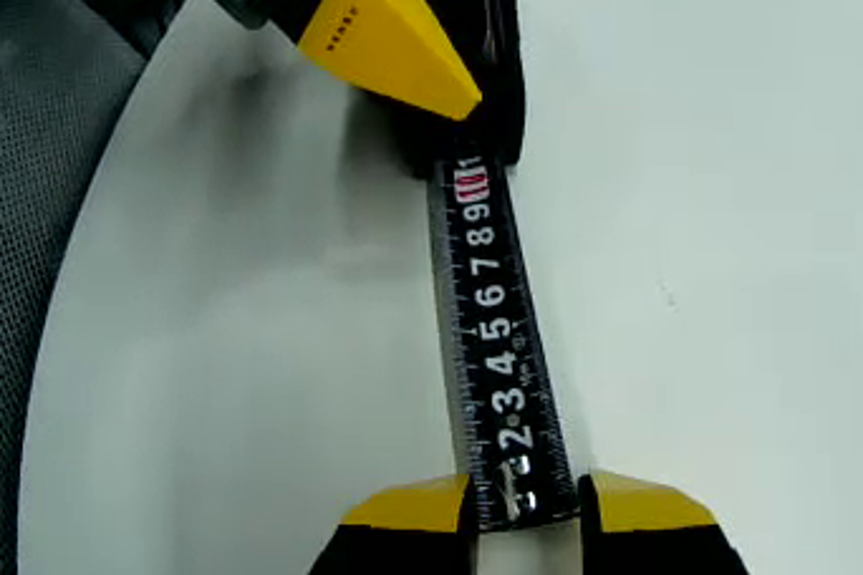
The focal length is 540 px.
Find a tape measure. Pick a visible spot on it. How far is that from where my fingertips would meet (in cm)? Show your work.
Where the fingertips would meet: at (528, 470), depth ≈ 12.5 cm
Tape measure: at (500, 394), depth ≈ 12.5 cm
Ahead = object depth − fingertip depth = 12.5 − 12.5 = 0.0 cm
Right of the fingertips ≈ -0.7 cm
Down from the fingertips ≈ -2.1 cm
Distance = √(ahead² + right² + down²) = √(0.0² + (-0.7)² + (-2.1)²) = 2.2 cm
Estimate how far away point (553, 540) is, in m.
0.115
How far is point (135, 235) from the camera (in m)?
0.178
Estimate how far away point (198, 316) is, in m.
0.157
